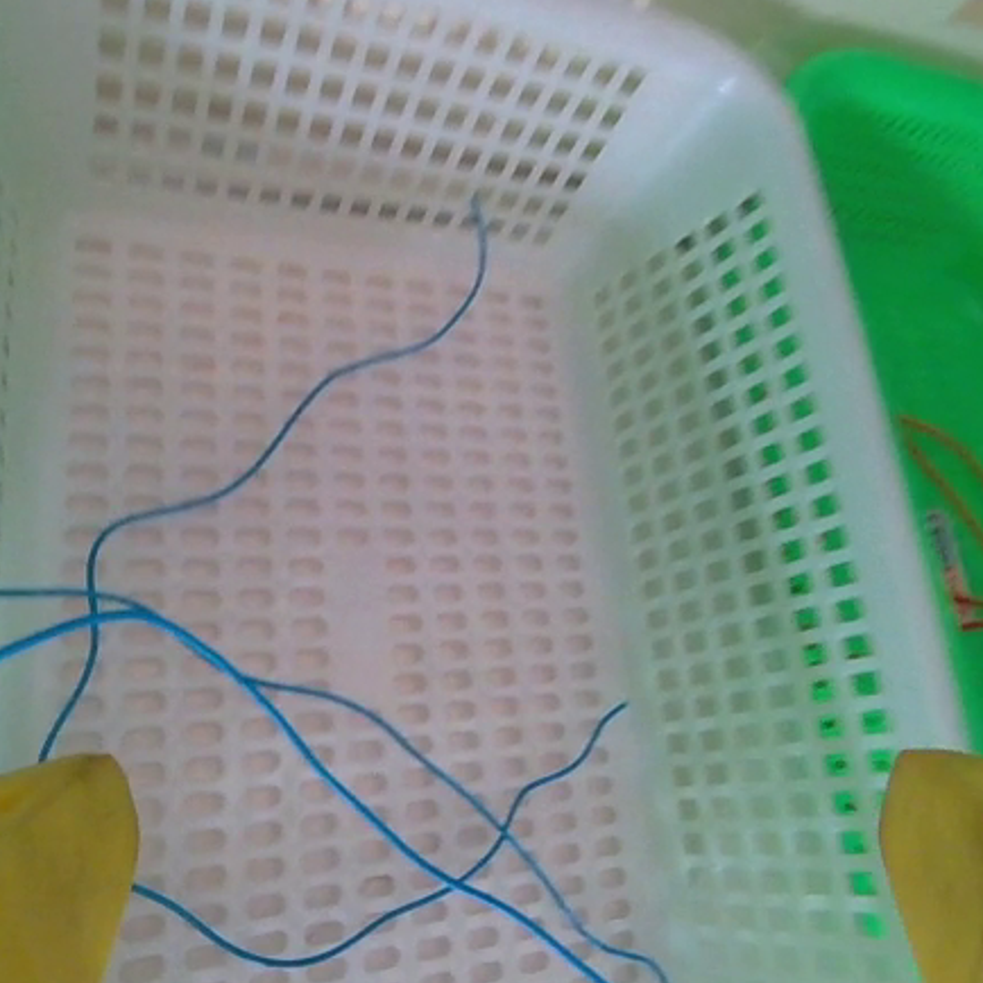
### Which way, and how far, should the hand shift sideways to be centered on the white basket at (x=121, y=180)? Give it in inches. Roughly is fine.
5 in left.

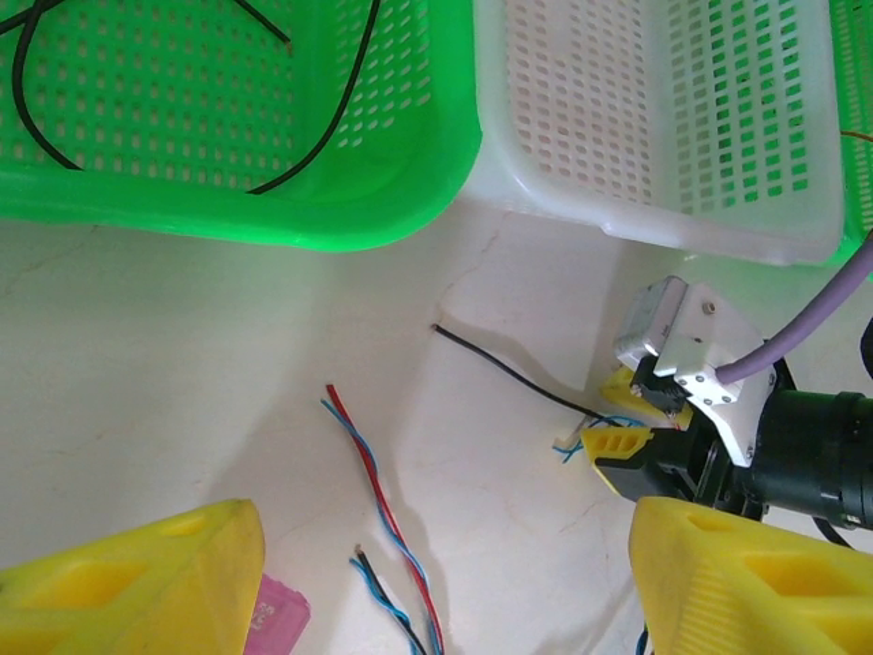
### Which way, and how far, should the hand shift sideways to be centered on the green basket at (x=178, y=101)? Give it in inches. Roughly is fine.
5 in left.

